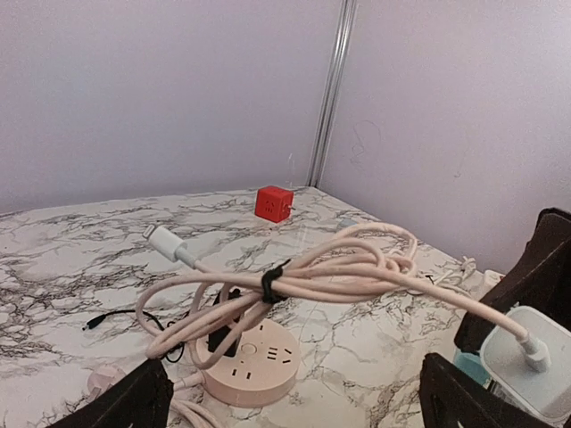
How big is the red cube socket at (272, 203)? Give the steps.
Physical size ≈ 7.4 cm
Edge pixels: (256, 200), (290, 208)
Size in pixels = √((290 - 256)² + (208 - 200)²) = 35 px
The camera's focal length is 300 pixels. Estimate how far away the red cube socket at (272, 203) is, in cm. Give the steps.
Distance = focal length · physical size / size in pixels = 300 · 7.4 / 35 = 63.4 cm
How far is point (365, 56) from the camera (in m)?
0.80
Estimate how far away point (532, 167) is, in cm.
50.7
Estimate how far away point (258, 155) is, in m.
0.83
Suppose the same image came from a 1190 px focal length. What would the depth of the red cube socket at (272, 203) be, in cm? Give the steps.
Distance = focal length · physical size / size in pixels = 1190 · 7.4 / 35 = 251.6 cm
